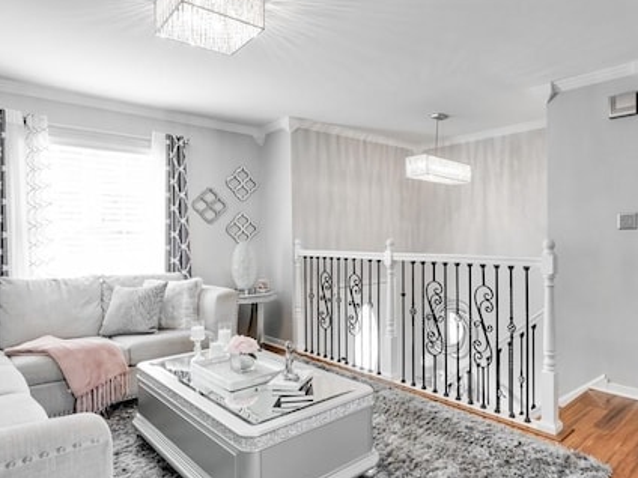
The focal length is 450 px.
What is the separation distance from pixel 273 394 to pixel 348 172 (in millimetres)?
3704

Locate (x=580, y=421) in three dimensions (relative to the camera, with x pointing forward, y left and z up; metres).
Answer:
(2.70, -1.69, -1.18)

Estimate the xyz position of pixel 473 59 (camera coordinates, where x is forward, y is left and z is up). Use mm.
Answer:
(3146, -1121, 1295)

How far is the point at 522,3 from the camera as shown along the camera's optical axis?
236 centimetres

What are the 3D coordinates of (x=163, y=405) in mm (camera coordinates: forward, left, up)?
(2450, 820, -891)

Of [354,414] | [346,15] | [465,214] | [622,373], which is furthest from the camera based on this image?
[465,214]

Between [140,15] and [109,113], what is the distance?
6.32 feet

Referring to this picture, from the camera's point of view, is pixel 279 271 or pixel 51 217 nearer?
pixel 51 217

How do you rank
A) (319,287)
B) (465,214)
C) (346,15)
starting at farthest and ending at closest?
(465,214) > (319,287) > (346,15)

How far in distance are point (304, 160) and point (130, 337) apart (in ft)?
8.36

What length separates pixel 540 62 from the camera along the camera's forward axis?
3128mm

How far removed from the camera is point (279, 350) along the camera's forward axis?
473 centimetres

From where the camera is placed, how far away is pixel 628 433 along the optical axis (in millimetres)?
2526

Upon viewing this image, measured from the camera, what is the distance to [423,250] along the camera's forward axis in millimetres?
6223

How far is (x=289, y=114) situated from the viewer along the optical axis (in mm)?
4708

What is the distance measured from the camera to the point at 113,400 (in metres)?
3.19

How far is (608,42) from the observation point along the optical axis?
9.03ft

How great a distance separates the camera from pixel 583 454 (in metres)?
2.27

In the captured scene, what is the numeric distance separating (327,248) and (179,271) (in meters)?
1.62

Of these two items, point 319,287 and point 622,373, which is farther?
point 319,287

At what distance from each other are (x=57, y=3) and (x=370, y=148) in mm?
3742

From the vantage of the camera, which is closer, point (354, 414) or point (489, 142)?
point (354, 414)

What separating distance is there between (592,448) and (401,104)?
324cm
